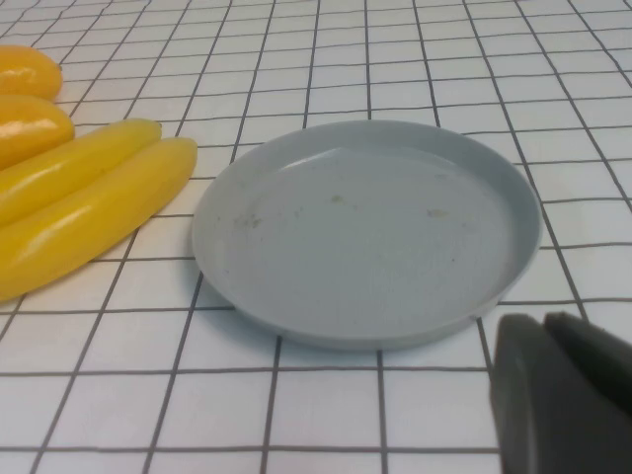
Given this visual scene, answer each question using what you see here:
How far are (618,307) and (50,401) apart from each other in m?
0.277

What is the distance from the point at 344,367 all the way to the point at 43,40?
1.757 ft

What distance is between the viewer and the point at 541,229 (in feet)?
1.036

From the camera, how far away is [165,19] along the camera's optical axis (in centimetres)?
64.7

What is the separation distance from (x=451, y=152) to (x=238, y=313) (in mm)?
178

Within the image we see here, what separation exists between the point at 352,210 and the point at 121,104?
0.253m

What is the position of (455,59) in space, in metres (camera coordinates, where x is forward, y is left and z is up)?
(0.510, -0.120, 0.161)

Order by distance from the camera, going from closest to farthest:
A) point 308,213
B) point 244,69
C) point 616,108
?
point 308,213 → point 616,108 → point 244,69

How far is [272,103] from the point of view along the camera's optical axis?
0.484 metres

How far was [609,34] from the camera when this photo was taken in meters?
0.522

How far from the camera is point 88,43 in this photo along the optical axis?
0.614 metres

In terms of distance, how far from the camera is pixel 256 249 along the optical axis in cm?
34.9

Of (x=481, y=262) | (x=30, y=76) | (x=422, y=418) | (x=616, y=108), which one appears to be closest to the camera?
(x=422, y=418)

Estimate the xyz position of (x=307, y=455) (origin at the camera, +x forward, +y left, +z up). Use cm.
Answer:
(25.1, 0.3, -8.6)

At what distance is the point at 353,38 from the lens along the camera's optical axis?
1.848ft

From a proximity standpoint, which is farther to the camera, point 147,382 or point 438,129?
point 438,129

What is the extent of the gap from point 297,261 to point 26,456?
0.162 m

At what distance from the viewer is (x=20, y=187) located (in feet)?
1.179

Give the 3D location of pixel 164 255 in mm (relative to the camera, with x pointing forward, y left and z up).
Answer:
(356, 89, -3)

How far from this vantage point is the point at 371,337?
0.273 metres

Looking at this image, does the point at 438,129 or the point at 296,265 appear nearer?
the point at 296,265

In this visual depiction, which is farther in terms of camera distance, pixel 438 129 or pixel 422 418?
pixel 438 129

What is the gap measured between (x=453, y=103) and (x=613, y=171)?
130 millimetres
